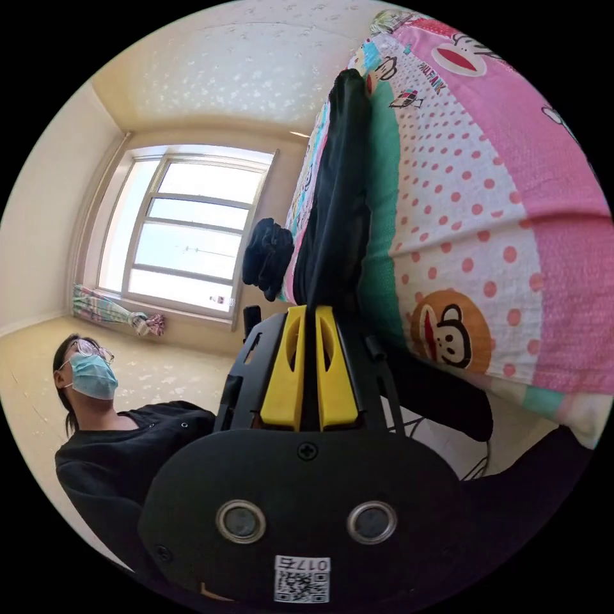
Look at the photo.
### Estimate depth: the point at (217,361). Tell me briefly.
1.46 meters or so.

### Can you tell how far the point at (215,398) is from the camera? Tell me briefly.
Roughly 0.95 meters.

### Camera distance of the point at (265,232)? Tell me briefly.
Depth: 0.87 meters.

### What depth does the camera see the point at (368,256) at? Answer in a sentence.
It's about 0.18 meters away.

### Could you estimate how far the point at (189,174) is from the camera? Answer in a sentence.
It's 1.40 meters away.

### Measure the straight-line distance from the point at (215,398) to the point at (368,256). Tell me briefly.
approx 1.16 meters

